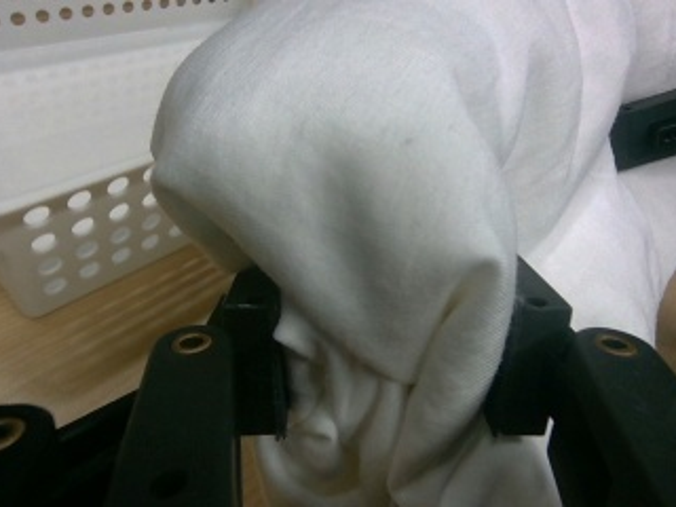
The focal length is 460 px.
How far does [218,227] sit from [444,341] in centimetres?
4.5

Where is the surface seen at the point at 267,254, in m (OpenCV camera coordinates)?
(-0.012, 0.000, 0.081)

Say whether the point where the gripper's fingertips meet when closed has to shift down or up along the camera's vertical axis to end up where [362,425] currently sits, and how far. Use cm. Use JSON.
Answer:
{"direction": "down", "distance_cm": 2.5}

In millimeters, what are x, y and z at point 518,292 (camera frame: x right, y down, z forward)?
(30, 7, 77)

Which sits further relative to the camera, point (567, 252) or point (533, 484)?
point (567, 252)

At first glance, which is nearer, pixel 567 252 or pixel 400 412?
pixel 400 412

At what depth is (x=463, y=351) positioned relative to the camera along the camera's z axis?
0.241ft

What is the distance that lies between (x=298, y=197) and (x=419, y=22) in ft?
0.125

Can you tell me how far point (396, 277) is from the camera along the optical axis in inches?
2.92

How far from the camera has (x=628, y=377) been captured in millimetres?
64

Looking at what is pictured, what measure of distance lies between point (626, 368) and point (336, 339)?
45mm

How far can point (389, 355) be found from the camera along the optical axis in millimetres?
80

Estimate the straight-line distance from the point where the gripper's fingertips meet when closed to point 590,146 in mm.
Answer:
69

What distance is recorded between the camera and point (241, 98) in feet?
0.248

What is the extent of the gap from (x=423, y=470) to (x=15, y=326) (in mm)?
196

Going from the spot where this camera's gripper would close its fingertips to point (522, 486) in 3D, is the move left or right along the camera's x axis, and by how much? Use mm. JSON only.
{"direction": "right", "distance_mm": 22}

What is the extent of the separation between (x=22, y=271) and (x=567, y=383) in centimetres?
18.6

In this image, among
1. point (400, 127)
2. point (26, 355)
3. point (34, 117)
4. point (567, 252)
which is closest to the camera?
point (400, 127)

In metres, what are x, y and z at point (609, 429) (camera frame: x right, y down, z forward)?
(0.033, 0.022, 0.056)

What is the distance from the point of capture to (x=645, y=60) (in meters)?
0.166

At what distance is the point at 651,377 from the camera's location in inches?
2.53

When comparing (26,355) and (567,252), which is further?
(26,355)

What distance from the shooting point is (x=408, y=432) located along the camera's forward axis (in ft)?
0.266

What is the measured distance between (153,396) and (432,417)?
4.5cm

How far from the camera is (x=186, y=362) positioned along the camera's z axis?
6.7 cm

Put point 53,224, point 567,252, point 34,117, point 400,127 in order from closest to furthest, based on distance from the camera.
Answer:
point 400,127 < point 567,252 < point 53,224 < point 34,117

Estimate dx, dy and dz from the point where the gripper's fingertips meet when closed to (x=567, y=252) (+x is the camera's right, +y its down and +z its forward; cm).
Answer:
(5.0, -0.8, 0.3)
